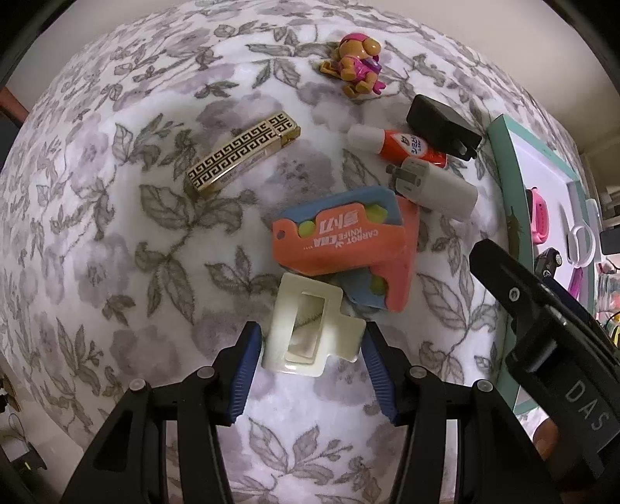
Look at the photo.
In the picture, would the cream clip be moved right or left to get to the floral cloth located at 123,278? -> Left
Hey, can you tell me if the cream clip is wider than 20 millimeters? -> Yes
